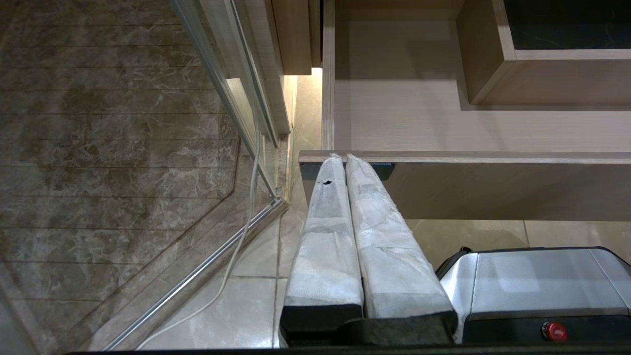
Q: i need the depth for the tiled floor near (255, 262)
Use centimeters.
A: About 74.6 centimeters.
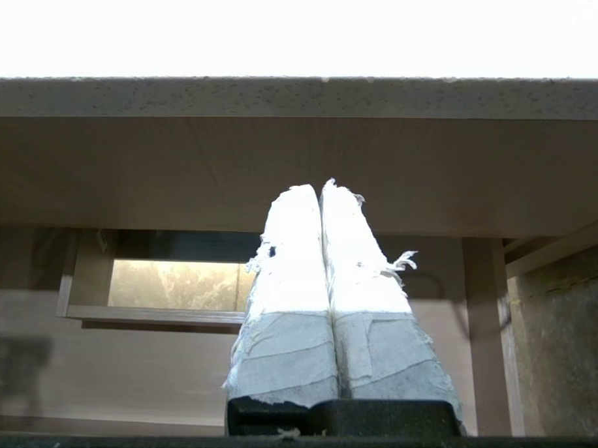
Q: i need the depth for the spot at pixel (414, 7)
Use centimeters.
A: About 22.9 centimeters.
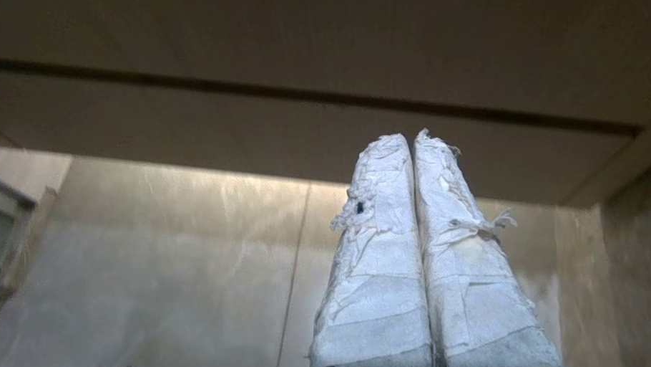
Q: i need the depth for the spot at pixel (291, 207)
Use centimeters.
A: About 105.4 centimeters.
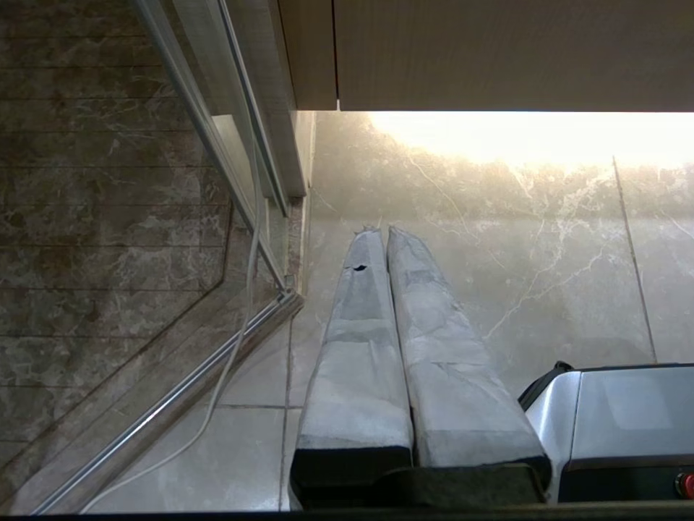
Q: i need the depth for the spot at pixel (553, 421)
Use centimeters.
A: About 49.9 centimeters.
